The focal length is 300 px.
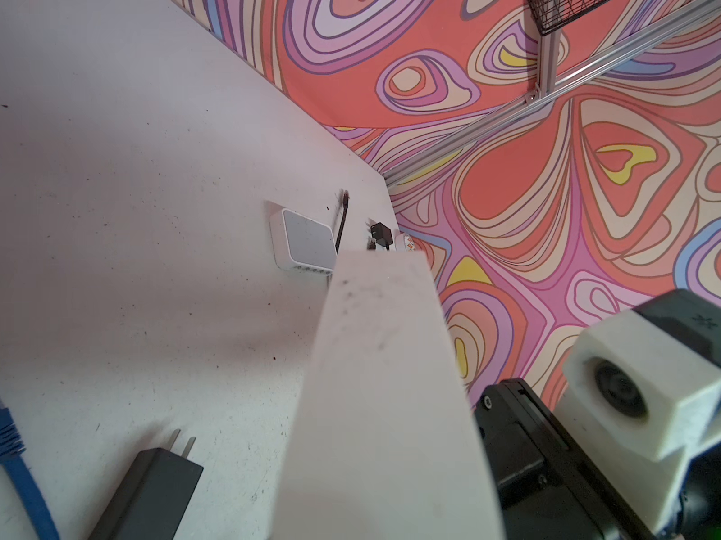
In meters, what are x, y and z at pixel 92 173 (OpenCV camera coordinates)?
(-0.197, -0.068, 0.235)

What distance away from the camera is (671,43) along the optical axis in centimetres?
60.9

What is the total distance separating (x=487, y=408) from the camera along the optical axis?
0.164m

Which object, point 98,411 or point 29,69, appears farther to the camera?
point 29,69

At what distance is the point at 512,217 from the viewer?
29.02 inches

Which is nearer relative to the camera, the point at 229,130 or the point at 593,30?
the point at 229,130

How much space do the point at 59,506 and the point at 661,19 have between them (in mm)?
1111

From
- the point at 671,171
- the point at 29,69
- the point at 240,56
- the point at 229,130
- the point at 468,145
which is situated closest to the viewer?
the point at 29,69

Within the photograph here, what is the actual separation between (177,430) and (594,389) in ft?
0.841

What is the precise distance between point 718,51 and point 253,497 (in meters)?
1.062

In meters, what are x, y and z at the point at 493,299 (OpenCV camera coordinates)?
(0.338, 0.070, 0.743)

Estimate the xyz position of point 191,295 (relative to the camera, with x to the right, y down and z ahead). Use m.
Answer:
(-0.143, 0.020, 0.268)

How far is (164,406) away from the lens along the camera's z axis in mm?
226

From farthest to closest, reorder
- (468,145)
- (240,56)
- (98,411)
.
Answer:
(468,145) → (240,56) → (98,411)

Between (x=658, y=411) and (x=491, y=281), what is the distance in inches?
28.08

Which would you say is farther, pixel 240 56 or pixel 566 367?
pixel 240 56

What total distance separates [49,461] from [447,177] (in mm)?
851

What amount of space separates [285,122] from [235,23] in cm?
13.3

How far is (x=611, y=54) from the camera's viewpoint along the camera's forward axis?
648mm

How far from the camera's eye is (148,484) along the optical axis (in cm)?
18.5

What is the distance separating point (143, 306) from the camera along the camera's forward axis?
0.770 ft

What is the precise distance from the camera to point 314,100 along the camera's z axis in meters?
0.593

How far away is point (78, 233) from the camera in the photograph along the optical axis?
21.6cm
